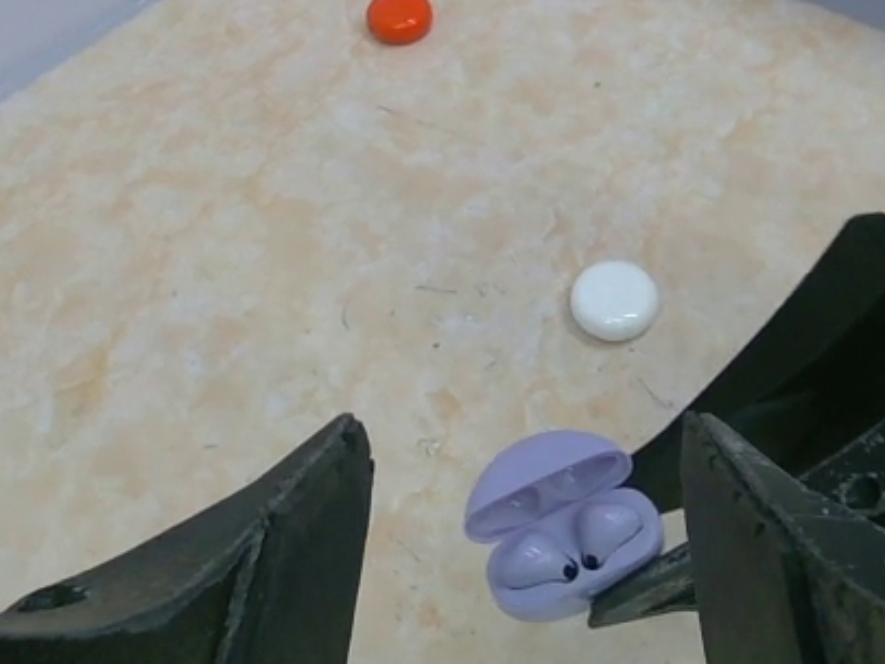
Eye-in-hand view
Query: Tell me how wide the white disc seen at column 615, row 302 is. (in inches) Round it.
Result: I'd estimate 2in.
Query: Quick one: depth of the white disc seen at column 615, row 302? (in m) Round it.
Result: Estimated at 0.47m.
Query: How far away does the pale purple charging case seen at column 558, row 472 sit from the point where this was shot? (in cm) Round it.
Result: 22cm.
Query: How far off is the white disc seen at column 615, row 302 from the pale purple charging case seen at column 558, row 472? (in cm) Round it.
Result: About 26cm.
